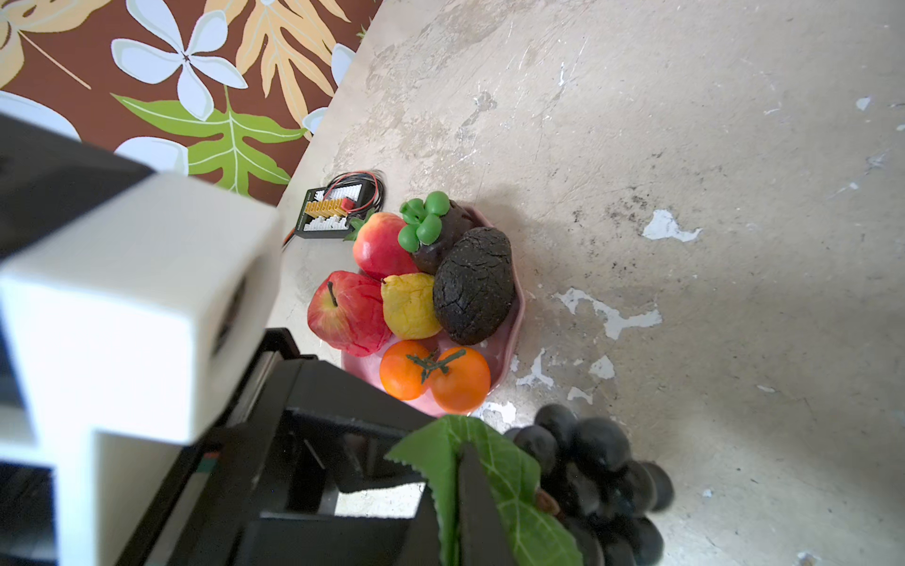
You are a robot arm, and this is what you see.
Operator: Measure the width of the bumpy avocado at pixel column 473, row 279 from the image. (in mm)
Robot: 57
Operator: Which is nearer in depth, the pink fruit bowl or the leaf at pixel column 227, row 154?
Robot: pink fruit bowl
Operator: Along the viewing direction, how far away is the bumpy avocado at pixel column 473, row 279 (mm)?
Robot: 208
